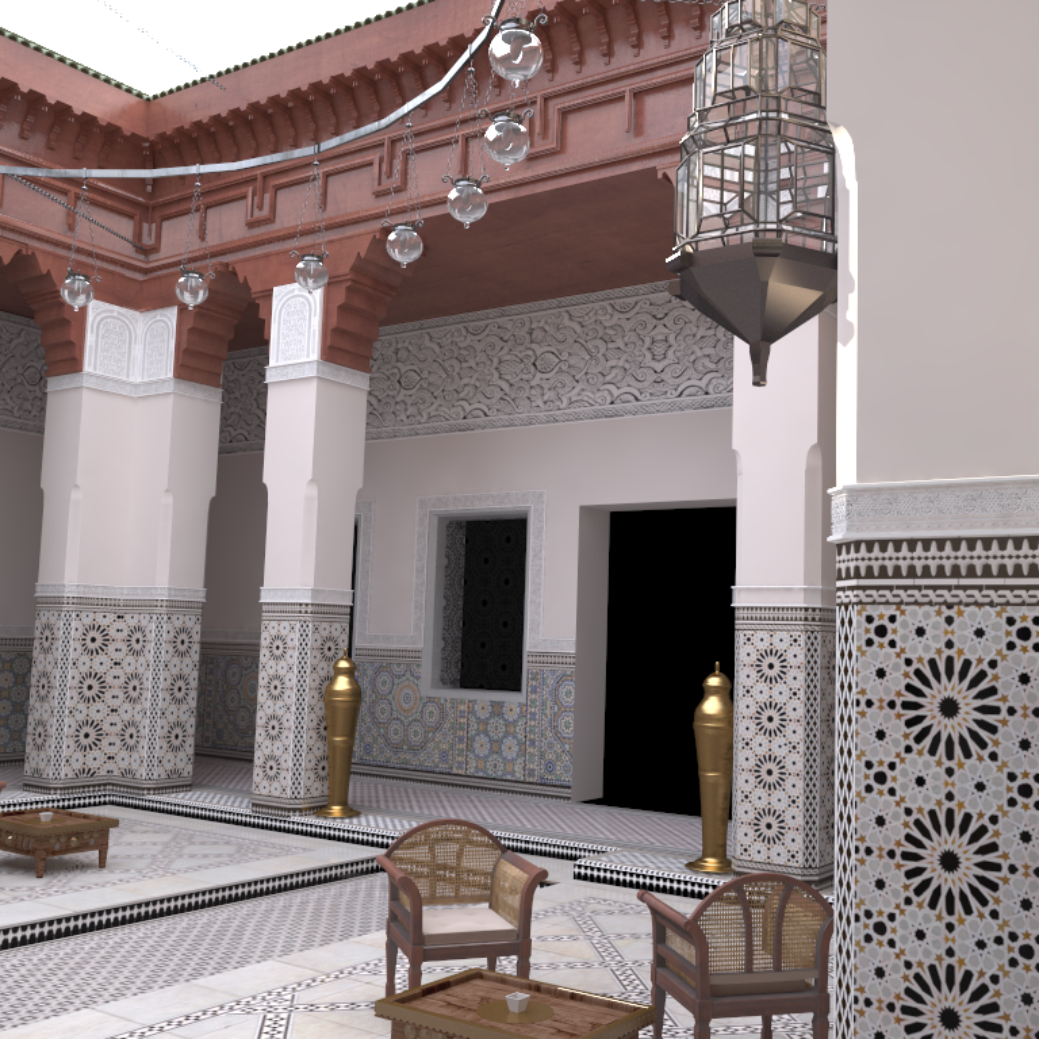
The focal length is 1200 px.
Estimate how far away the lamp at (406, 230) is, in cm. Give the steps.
Opposite edges: (405, 115), (405, 267)
Physical span ≈ 33.1 cm
Span in the image = 267 − 115 = 152 px
Distance from the camera = focal length × physical span ÷ span in the image = 1200 × 33.1 ÷ 152 = 261.3 cm
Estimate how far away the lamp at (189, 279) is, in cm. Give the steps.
Opposite edges: (199, 167), (176, 295)
Physical span ≈ 32.8 cm
Span in the image = √((199 − 176)² + (295 − 167)²) = 130 px
Distance from the camera = focal length × physical span ÷ span in the image = 1200 × 32.8 ÷ 130 = 302.8 cm
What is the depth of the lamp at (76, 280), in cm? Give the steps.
Opposite edges: (88, 181), (64, 301)
Physical span ≈ 31.4 cm
Span in the image = √((88 − 64)² + (301 − 181)²) = 122 px
Distance from the camera = focal length × physical span ÷ span in the image = 1200 × 31.4 ÷ 122 = 308.9 cm
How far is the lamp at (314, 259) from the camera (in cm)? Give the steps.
Opposite edges: (314, 146), (324, 287)
Physical span ≈ 33.4 cm
Span in the image = √((324 − 314)² + (287 − 146)²) = 141 px
Distance from the camera = focal length × physical span ÷ span in the image = 1200 × 33.4 ÷ 141 = 284.3 cm
